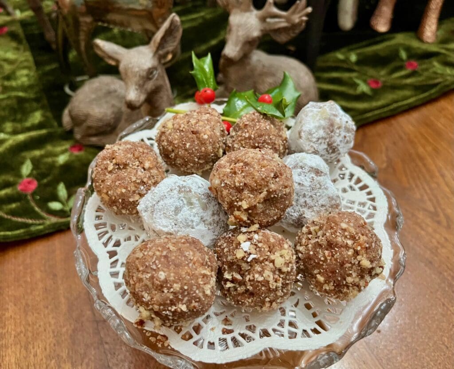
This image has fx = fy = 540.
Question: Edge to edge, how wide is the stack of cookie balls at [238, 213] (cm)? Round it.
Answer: 11 cm

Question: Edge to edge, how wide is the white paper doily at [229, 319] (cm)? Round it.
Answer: 13 cm

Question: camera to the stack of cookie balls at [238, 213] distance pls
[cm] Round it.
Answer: 24 cm

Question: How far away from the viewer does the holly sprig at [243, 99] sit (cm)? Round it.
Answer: 32 cm

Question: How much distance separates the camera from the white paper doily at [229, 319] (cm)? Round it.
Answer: 25 cm

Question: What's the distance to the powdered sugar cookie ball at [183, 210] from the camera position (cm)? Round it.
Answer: 25 cm

